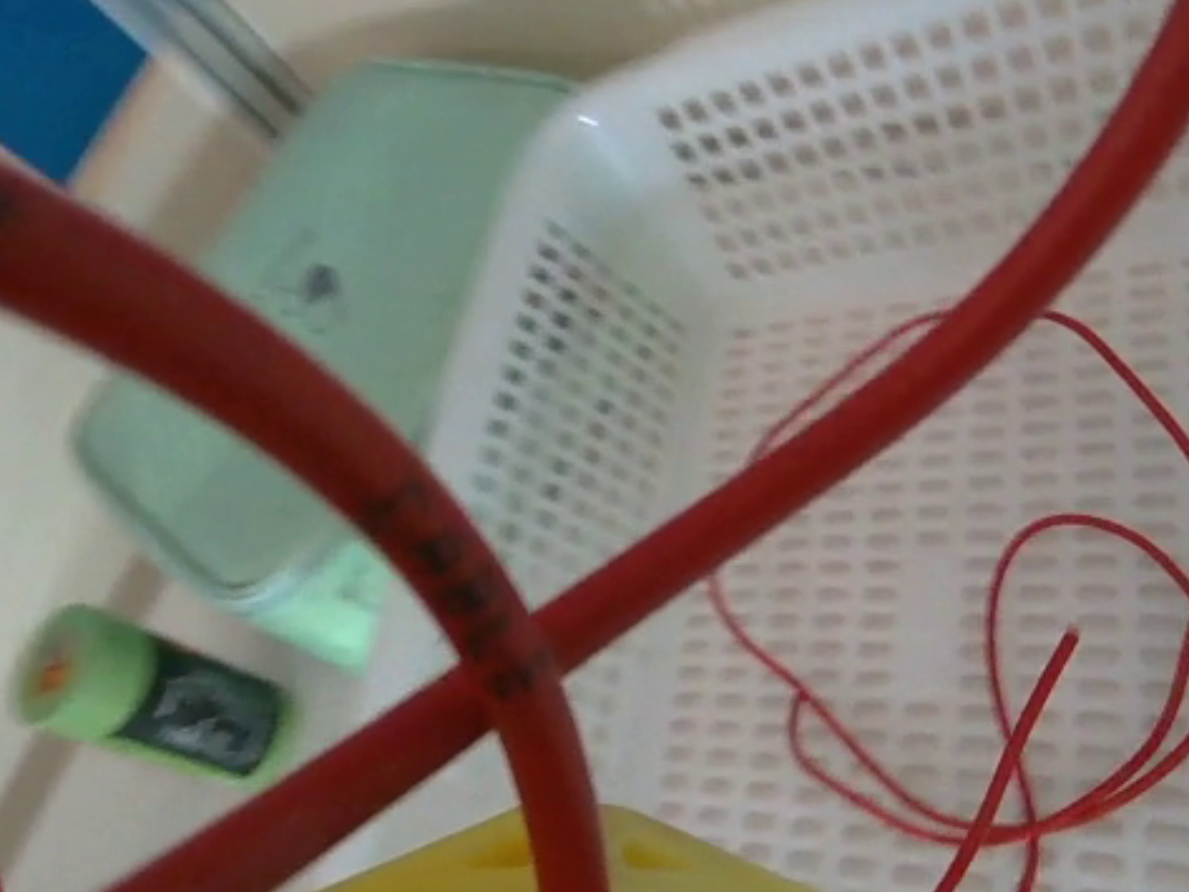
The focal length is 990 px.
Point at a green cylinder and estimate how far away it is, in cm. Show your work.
Location: (106, 682)
Edge pixels: (26, 656), (293, 736)
Size in pixels = sqrt((293 - 26)^2 + (736 - 656)^2) = 279 px
Physical size ≈ 11.4 cm
Distance = focal length * physical size / size in pixels = 990 * 11.4 / 279 = 40.5 cm
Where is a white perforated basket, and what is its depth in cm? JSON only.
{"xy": [795, 184], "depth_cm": 36.3}
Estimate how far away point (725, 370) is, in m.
0.392
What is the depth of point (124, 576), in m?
0.577
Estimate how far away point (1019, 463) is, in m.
0.314
